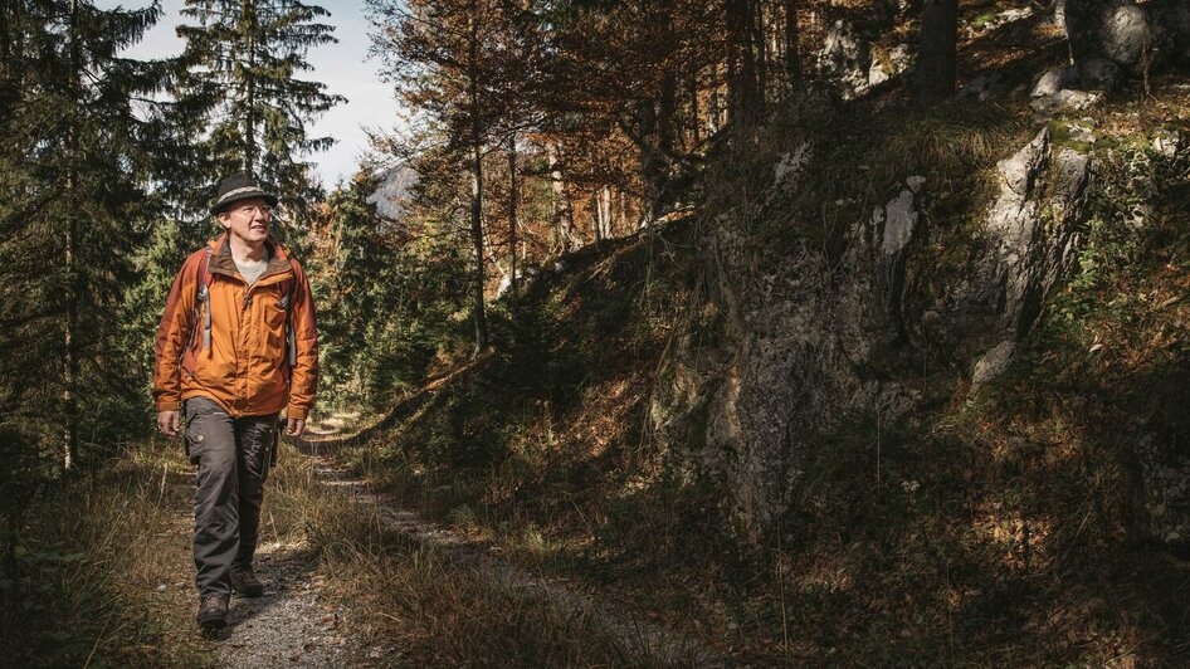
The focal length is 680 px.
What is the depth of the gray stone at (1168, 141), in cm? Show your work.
Edges: (1150, 142), (1189, 142)
True size: about 30.7 cm
Apparent size = 1189 - 1150 = 39 px
Distance from the camera = focal length * true size / apparent size = 680 * 30.7 / 39 = 535.3 cm
